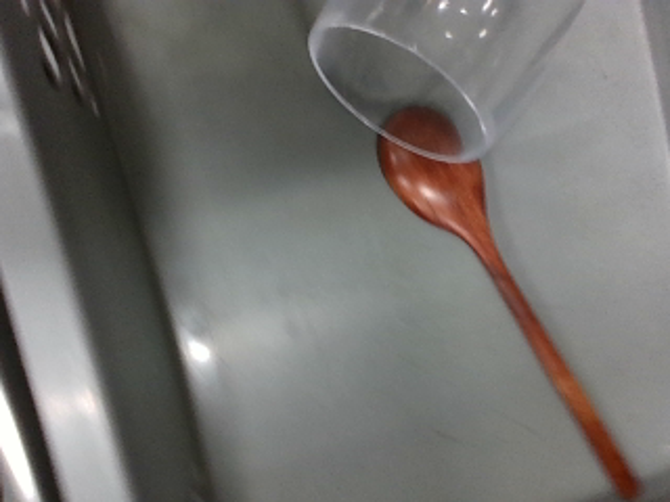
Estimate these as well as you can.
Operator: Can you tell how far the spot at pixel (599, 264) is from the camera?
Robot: About 318 mm.
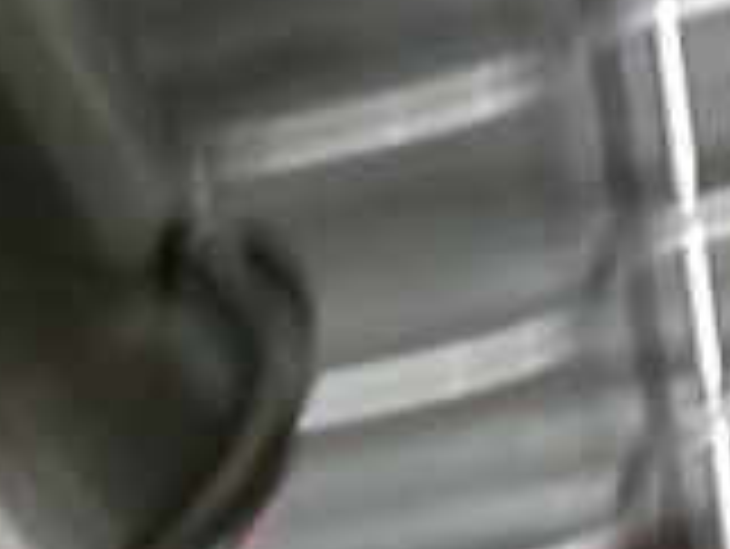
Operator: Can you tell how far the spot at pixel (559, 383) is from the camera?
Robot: About 213 mm.
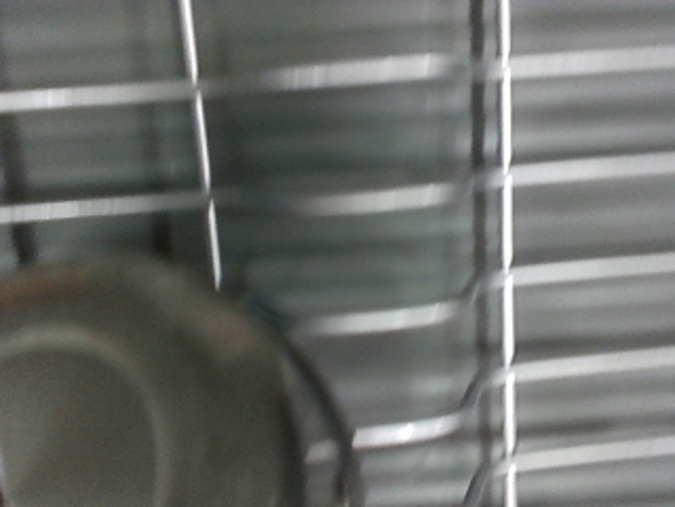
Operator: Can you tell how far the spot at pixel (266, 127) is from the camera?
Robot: About 210 mm.
